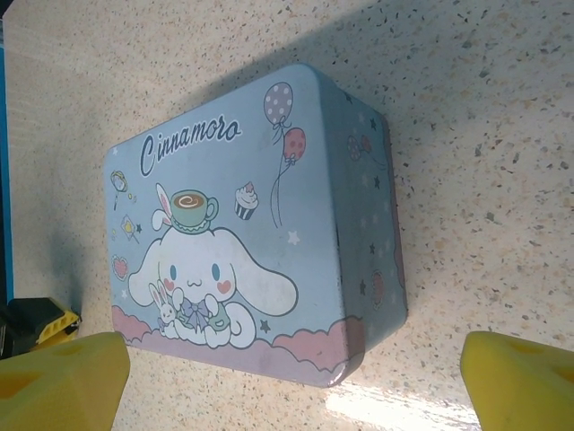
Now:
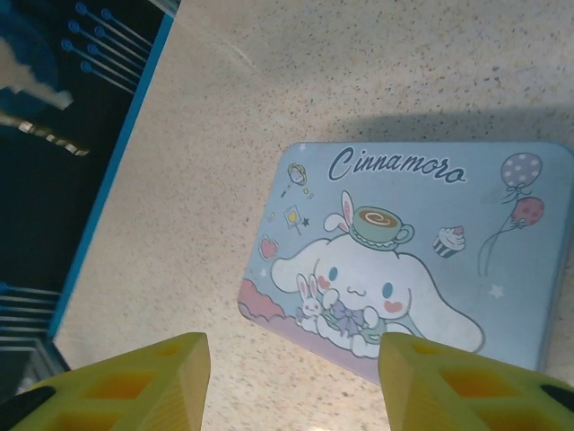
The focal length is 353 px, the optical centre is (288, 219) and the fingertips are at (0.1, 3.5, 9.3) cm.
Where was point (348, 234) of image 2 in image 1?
[172, 226]
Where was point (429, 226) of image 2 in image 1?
[227, 192]
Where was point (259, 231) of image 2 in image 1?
[109, 252]
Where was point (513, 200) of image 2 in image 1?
[280, 137]
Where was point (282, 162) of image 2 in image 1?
[105, 173]
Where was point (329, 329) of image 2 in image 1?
[186, 330]
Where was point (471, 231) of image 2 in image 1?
[258, 183]
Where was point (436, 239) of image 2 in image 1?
[235, 203]
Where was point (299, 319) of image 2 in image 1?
[162, 329]
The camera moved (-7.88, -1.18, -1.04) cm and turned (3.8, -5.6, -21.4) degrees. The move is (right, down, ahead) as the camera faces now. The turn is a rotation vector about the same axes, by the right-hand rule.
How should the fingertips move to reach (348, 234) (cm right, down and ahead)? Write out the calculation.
Same point in image 1: (172, 226)
Lens distortion: small
With the camera's turn undone = (172, 226) rotated by (-3.8, 5.6, 21.4) degrees = (209, 213)
Shift in x = 209 − 348 = -139 px
Pixels from centre = 209 − 288 = -79 px
Depth = (focal length × move right − pixels from centre × move ahead) / shift = (353 × (-7.88) − (-79) × (-1.04)) / (-139) = (-2781.64 − 82.16) / (-139) = -2863.8 / (-139) = 20.6 cm
Right of the camera = (x − centre x) × depth / focal length = (348 − 288) × 20.6 / 353 = 3.5 cm
Down from the camera = (y − centre y) × depth / focal length = (234 − 219) × 20.6 / 353 = 0.9 cm
From the fingertips = (right, down, depth) − fingertips = (3.5, 0.9, 20.6) − (0.1, 3.5, 9.3) = (3.4, -2.6, 11.3) cm
Would the fingertips close on that exact spot? no
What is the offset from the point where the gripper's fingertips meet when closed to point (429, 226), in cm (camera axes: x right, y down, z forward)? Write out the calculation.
Same point in image 1: (227, 192)
Lens distortion: small
With the camera's turn undone = (227, 192) rotated by (-3.8, 5.6, 21.4) degrees = (271, 201)
Shift in x = 271 − 429 = -158 px
Pixels from centre = 271 − 288 = -17 px
Depth = (focal length × move right − pixels from centre × move ahead) / shift = (353 × (-7.88) − (-17) × (-1.04)) / (-158) = (-2781.64 − 17.68) / (-158) = -2799.32 / (-158) = 17.7 cm
Right of the camera = (x − centre x) × depth / focal length = (429 − 288) × 17.7 / 353 = 7.1 cm
Down from the camera = (y − centre y) × depth / focal length = (226 − 219) × 17.7 / 353 = 0.4 cm
From the fingertips = (right, down, depth) − fingertips = (7.1, 0.4, 17.7) − (0.1, 3.5, 9.3) = (7.0, -3.1, 8.4) cm
Would the fingertips close on that exact spot? no
